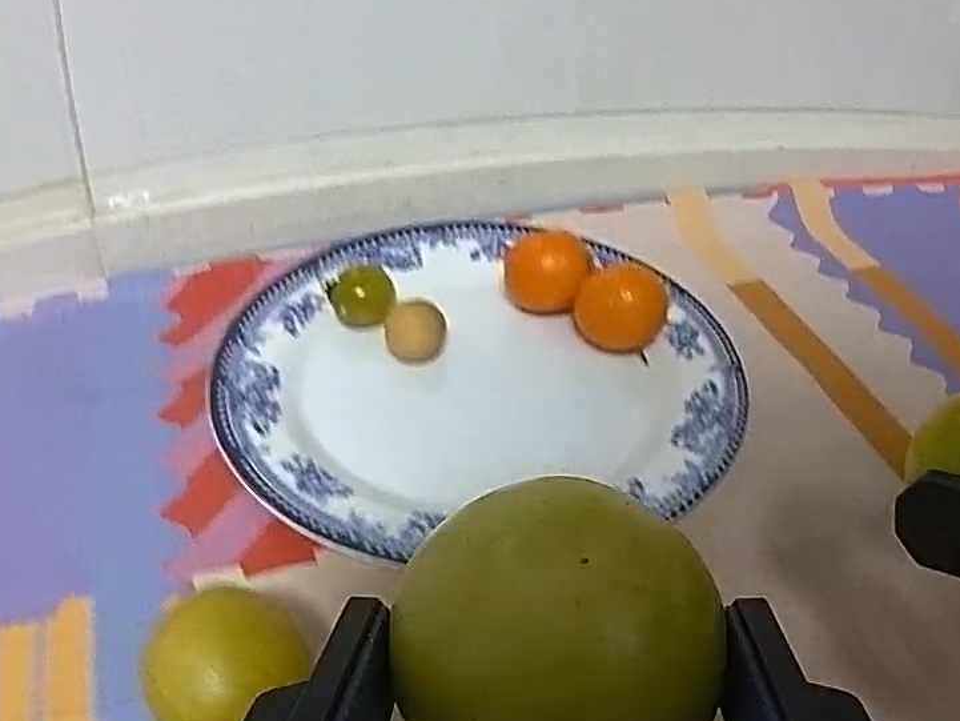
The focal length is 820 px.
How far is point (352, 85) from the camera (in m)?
0.37
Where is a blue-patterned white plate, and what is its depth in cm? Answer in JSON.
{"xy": [353, 444], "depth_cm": 30.5}
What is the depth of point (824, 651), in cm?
25.2
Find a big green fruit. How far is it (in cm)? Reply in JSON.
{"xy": [561, 631], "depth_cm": 9.5}
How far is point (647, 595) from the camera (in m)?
0.10
